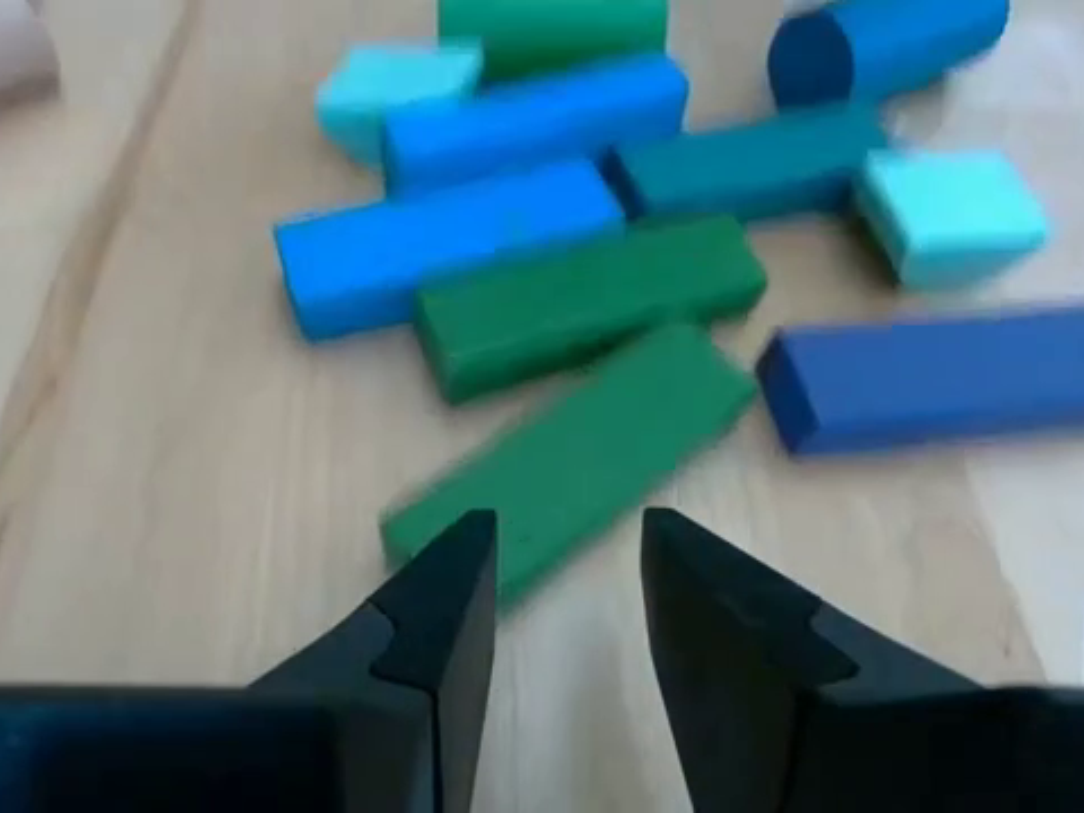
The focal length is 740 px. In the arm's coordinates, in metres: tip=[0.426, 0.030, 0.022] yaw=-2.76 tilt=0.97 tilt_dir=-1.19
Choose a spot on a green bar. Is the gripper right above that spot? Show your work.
Green bar: pixel (577, 464)
Where the gripper would land: (560, 600)
Gap right in the picture ≈ 0.003 m
Gap up in the picture ≈ 0.021 m
Picture right, in the arm's axes = (cos(yaw), sin(yaw)) = (cos(-2.76), sin(-2.76)) = (-0.928, -0.372)
Picture up, in the arm's axes = (-sin(yaw), cos(yaw)) = (0.372, -0.928)
Move = gap right × picture right + gap up × picture up = 0.003 × (-0.928, -0.372) + 0.021 × (0.372, -0.928) = (0.005, -0.021) m
Goal = tip + move = (0.426, 0.030) + (0.005, -0.021) = (0.431, 0.009) m
Length of the move = √(0.005² + (-0.021)²) = 0.022 m
Lined up (within 0.02 m)? 0.022 ≥ 0.02, so no
